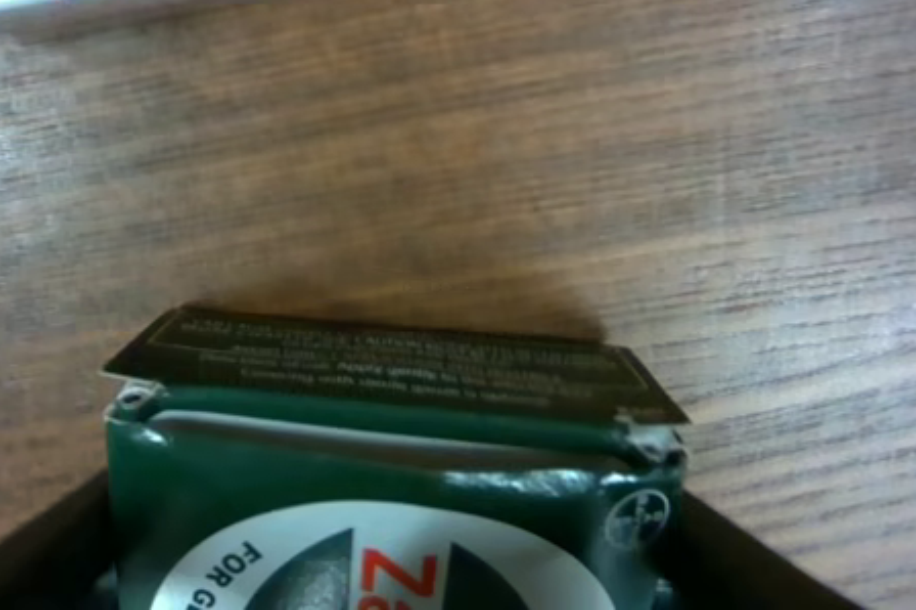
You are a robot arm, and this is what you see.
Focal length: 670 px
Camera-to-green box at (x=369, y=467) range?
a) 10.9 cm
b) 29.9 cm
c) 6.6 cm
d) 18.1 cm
c
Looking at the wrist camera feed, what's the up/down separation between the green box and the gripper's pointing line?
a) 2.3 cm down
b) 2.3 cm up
b
